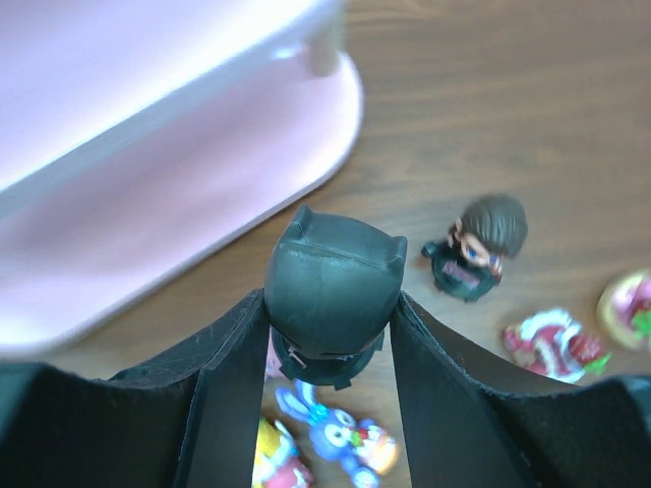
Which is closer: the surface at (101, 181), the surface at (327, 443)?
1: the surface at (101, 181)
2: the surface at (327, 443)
2
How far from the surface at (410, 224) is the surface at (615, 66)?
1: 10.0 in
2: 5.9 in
1
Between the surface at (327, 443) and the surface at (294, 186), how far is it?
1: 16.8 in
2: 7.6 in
2
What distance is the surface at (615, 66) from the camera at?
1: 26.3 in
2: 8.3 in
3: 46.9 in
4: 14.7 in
4
